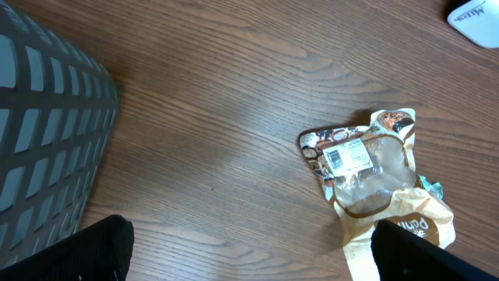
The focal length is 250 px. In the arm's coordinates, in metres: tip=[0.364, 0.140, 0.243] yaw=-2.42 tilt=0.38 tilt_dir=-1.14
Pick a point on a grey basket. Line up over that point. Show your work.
Grey basket: pixel (59, 98)
Spot straight below the gripper: (229, 148)
Gap right in the picture: about -0.115 m
Gap up in the picture: about 0.053 m
Picture right, in the arm's axes = (cos(yaw), sin(yaw)) = (cos(-2.42), sin(-2.42)) = (-0.751, -0.661)
Picture up, in the arm's axes = (-sin(yaw), cos(yaw)) = (0.661, -0.751)
Move = gap right * picture right + gap up * picture up = -0.115 * (-0.751, -0.661) + 0.053 * (0.661, -0.751) = (0.121, 0.036) m
New position = tip + move = (0.364, 0.140) + (0.121, 0.036) = (0.485, 0.176) m
Distance to move = sqrt(0.121^2 + 0.036^2) = 0.126 m
Lined up to begin with (within 0.02 m)? 0.126 >= 0.02, so no
